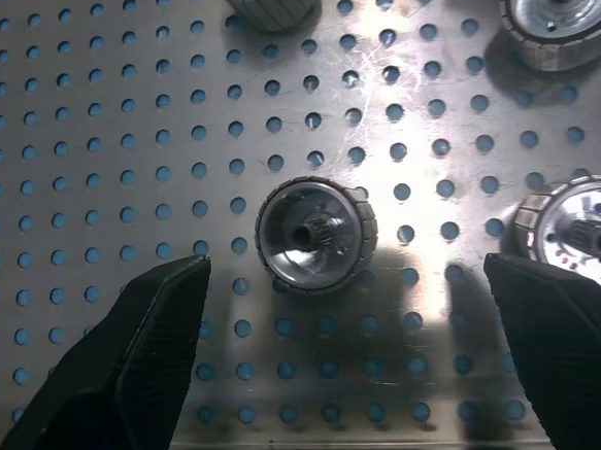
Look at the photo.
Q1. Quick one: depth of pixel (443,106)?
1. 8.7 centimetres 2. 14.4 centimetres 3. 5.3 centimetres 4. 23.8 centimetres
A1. 2.

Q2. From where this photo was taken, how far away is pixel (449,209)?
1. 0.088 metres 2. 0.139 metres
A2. 2.

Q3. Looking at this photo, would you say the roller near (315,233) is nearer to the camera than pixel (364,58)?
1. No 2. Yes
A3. 2.

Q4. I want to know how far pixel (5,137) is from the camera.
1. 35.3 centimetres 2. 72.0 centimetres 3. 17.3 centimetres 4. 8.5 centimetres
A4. 3.

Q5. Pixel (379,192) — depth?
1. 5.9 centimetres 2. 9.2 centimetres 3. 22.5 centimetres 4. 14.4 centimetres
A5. 4.

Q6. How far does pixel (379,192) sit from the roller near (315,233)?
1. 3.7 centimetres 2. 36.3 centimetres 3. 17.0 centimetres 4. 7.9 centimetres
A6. 1.

